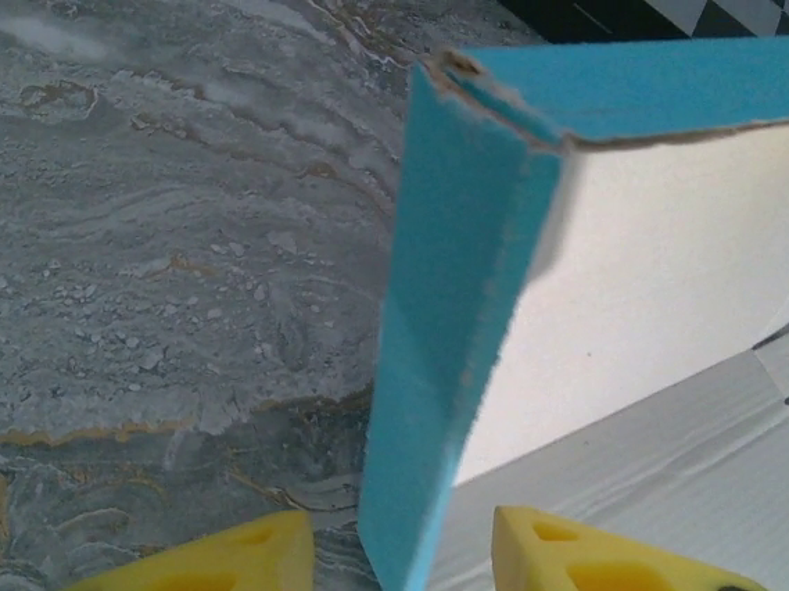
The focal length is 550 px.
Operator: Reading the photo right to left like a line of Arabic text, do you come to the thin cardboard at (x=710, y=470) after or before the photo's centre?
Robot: Before.
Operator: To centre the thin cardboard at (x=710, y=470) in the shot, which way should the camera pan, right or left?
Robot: Right.
